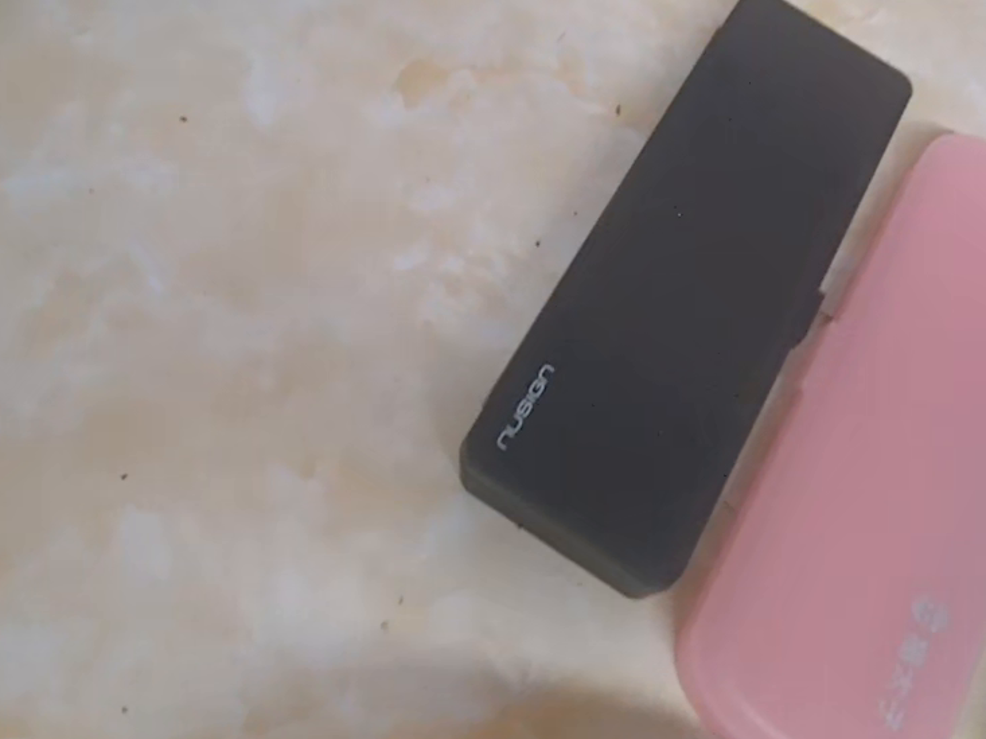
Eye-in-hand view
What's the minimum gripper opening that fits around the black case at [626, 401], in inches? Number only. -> 2.7
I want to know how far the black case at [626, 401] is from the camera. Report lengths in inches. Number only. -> 10.0
